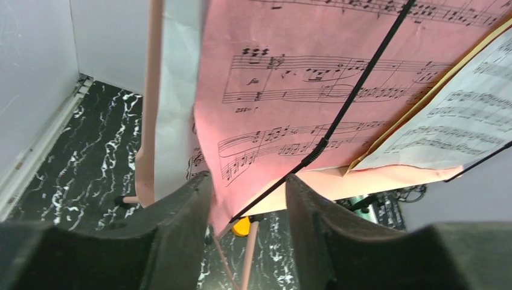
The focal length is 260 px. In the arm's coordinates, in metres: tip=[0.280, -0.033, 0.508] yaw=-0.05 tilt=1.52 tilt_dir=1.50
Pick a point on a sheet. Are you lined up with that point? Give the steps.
Sheet: pixel (288, 49)
Going straight down, the gripper lands at: (224, 204)
Error right in the picture ≈ -0.009 m (measured in the arm's xy plane; from this camera angle, the point appears right of the landing spot)
Error up in the picture ≈ 0.028 m
Picture right, in the arm's axes = (cos(yaw), sin(yaw)) = (cos(-0.05), sin(-0.05)) = (0.999, -0.050)
Picture up, in the arm's axes = (-sin(yaw), cos(yaw)) = (0.050, 0.999)
Move = error right × picture right + error up × picture up = -0.009 × (0.999, -0.050) + 0.028 × (0.050, 0.999) = (-0.008, 0.028) m
New position = tip + move = (0.280, -0.033) + (-0.008, 0.028) = (0.272, -0.005) m
Distance to move = √((-0.008)² + 0.028²) = 0.029 m
Lined up (within 0.02 m)? 0.029 ≥ 0.02, so no
